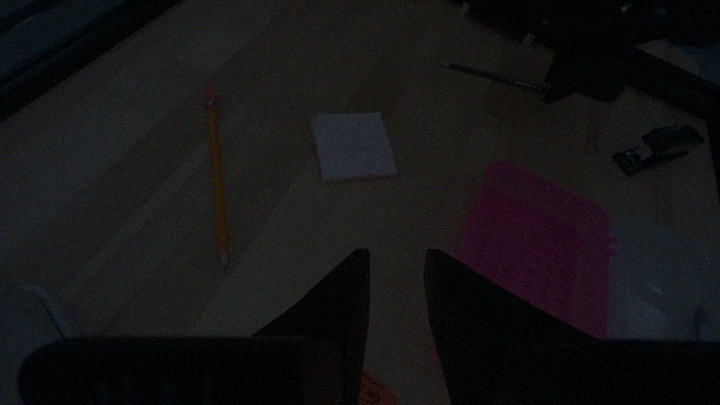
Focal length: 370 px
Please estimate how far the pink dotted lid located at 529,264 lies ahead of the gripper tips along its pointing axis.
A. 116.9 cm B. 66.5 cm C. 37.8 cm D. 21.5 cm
D.
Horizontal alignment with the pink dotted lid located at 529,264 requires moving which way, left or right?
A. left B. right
B.
